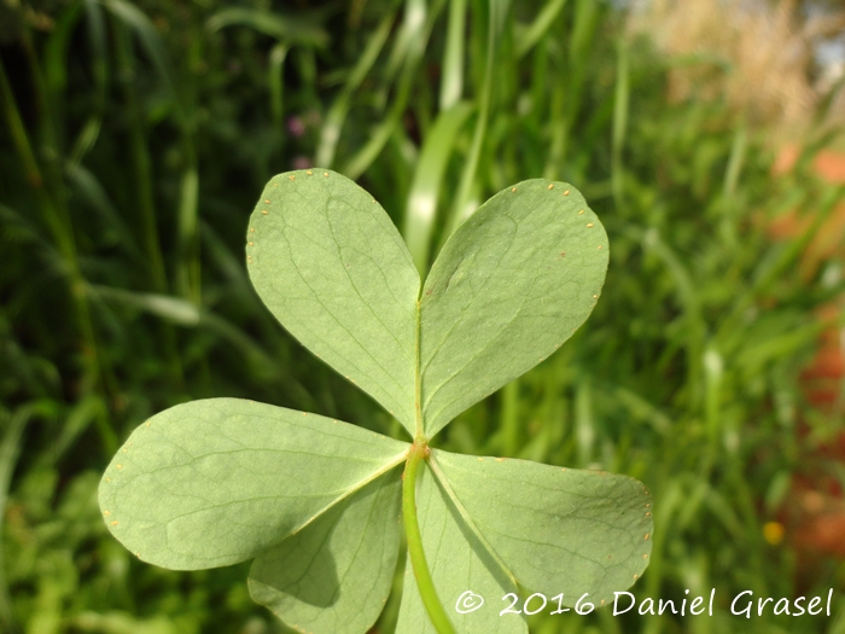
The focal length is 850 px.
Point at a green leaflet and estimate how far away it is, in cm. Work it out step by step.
Location: (232, 478)
Edge pixels: (102, 507), (406, 445)
Span in the image = sqrt((406 - 102)**2 + (507 - 445)**2) = 310 px
Physical span ~ 2.7 cm
Depth = focal length * physical span / span in the image = 850 * 2.7 / 310 = 7.4 cm
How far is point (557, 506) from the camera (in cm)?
7.8
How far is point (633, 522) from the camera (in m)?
0.08
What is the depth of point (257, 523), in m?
0.07
